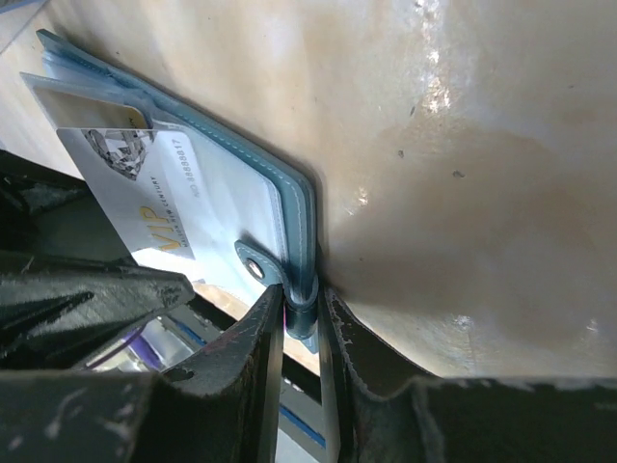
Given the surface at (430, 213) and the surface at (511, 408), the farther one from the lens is the surface at (430, 213).
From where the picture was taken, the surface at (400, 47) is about three inches away.
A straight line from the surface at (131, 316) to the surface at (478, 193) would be five inches long.
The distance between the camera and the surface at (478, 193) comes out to three inches.
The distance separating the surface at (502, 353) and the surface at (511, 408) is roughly three inches.
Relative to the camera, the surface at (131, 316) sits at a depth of six inches.
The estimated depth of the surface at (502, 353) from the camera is four inches.
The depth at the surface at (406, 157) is three inches.
